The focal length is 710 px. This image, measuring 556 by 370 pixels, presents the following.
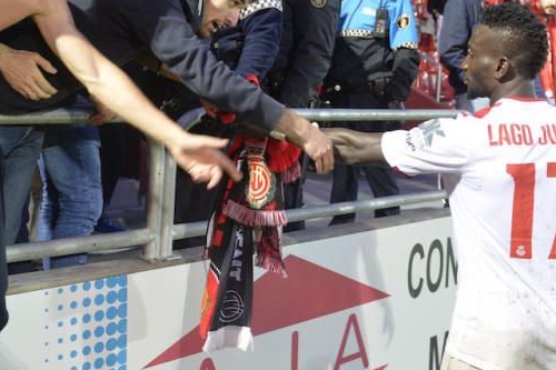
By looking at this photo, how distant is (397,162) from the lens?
2323 mm

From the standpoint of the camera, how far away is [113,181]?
373 cm

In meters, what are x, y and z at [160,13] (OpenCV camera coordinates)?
(-0.38, -0.55, 2.27)

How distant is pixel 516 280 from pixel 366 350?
146 centimetres

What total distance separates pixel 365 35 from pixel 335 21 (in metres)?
0.68

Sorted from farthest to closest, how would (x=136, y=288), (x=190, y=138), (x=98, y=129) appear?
(x=98, y=129), (x=136, y=288), (x=190, y=138)

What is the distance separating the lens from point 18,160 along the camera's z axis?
2.57 meters

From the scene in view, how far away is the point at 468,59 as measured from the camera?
2419 mm

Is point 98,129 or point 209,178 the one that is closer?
point 209,178

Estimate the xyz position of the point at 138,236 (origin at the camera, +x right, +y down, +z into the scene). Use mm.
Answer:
(-508, 184, 2635)

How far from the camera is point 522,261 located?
7.35ft

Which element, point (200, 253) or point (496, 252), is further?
point (200, 253)

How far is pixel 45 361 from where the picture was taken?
236 centimetres

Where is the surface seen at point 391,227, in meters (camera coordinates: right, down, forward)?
(0.59, 0.21, 3.68)

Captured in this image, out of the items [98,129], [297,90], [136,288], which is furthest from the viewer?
[297,90]

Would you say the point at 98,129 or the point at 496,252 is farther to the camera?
the point at 98,129

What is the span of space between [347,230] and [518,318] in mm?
1320

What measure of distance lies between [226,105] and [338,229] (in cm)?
133

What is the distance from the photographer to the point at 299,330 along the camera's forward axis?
322 cm

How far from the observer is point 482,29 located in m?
2.34

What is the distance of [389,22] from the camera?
4.70 meters

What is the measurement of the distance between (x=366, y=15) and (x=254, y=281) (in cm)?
243

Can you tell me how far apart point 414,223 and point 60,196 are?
1.83 metres
